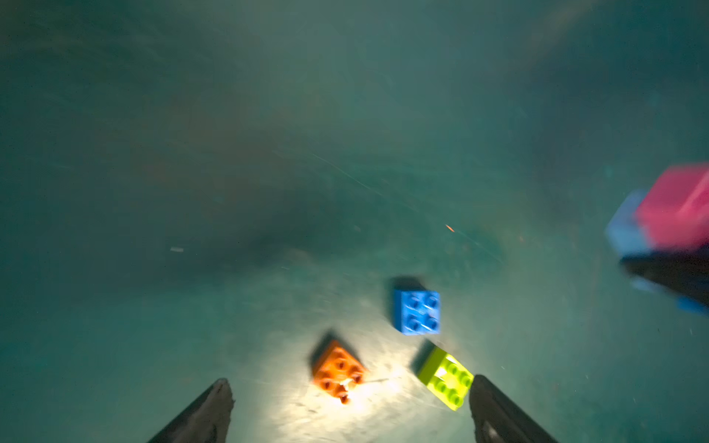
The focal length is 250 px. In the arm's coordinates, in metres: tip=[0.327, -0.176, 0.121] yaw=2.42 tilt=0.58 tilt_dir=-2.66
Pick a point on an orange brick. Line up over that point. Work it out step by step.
Orange brick: at (338, 371)
Going straight down, the gripper lands at: (320, 310)
Gap right in the image ~ 0.010 m
Gap up in the image ~ -0.036 m
Image right, in the arm's axes = (cos(yaw), sin(yaw)) = (cos(2.42), sin(2.42)) = (-0.751, 0.661)
Image up, in the arm's axes = (-sin(yaw), cos(yaw)) = (-0.661, -0.751)
Move = gap right * image right + gap up * image up = 0.010 * (-0.751, 0.661) + (-0.036) * (-0.661, -0.751) = (0.016, 0.034) m
Goal = tip + move = (0.327, -0.176) + (0.016, 0.034) = (0.343, -0.142) m
Length of the move = sqrt(0.016**2 + 0.034**2) = 0.038 m
Already lined up (within 0.02 m)? 0.038 >= 0.02, so no
